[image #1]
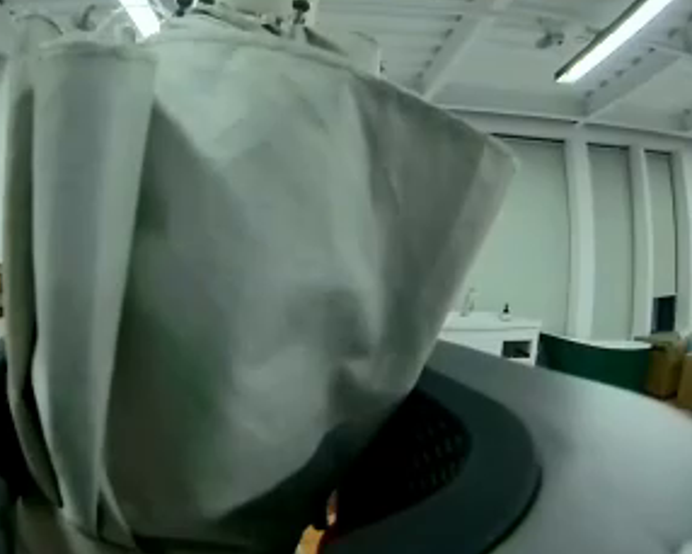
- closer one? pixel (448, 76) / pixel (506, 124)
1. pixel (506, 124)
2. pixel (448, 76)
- 2. pixel (448, 76)
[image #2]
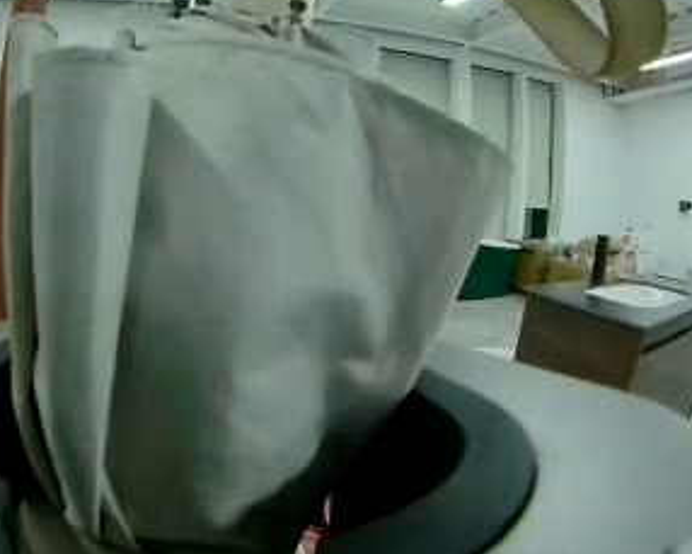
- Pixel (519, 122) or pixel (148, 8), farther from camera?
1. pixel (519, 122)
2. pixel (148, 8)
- 1. pixel (519, 122)
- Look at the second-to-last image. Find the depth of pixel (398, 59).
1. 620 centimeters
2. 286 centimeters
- 2. 286 centimeters
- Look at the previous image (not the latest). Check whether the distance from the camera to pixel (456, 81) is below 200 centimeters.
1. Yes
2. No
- 2. No
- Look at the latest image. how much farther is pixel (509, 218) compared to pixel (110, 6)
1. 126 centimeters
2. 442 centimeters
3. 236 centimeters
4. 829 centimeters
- 3. 236 centimeters
